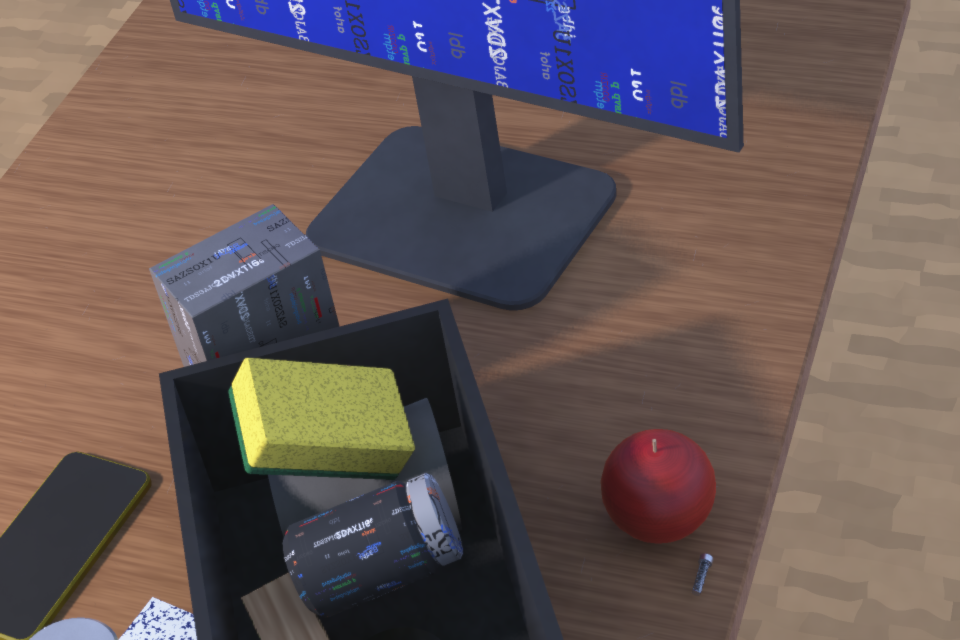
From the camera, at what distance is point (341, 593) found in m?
1.019

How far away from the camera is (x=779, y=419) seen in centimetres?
120.0

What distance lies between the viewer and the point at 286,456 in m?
1.046

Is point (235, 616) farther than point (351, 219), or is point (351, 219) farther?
point (351, 219)

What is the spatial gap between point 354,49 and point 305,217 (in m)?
0.169

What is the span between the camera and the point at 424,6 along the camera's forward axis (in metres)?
1.252

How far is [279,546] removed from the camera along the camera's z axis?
3.841ft

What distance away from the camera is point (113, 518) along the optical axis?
3.944 feet

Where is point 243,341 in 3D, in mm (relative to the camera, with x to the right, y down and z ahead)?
(-160, 15, 1156)

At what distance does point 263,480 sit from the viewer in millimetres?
1216

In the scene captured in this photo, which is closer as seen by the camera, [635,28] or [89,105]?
[635,28]

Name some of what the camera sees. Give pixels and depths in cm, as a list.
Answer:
- bolt [702,573]: 110.5 cm
- monitor [464,182]: 137.9 cm

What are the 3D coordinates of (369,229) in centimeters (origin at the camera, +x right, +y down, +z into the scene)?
(-9.0, -7.4, 139.0)

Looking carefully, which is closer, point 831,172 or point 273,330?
point 273,330

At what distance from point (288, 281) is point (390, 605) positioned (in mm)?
227

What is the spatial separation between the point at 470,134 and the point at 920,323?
4.041 feet

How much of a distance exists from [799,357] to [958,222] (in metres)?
1.381

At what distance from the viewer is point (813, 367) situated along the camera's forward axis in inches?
92.66
